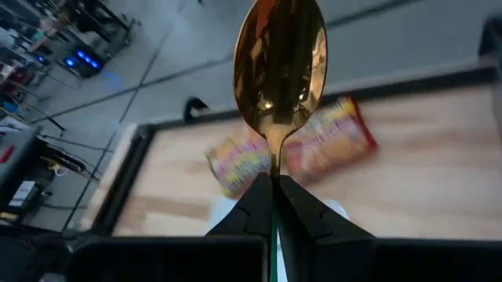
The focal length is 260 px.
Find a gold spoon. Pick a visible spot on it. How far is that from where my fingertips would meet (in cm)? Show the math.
Where the fingertips would meet: pixel (275, 185), depth: about 10.9 cm
Gold spoon: pixel (279, 55), depth: about 10.0 cm
Ahead = object depth - fingertip depth = 10.0 - 10.9 = -0.9 cm
Right of the fingertips: about 0.1 cm
Down from the fingertips: about -5.3 cm
Straight-line distance = sqrt(ahead^2 + right^2 + down^2) = sqrt((-0.9)^2 + 0.1^2 + (-5.3)^2) = 5.4 cm
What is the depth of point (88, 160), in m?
2.940
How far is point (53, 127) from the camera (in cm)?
422.4
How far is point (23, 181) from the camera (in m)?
0.884
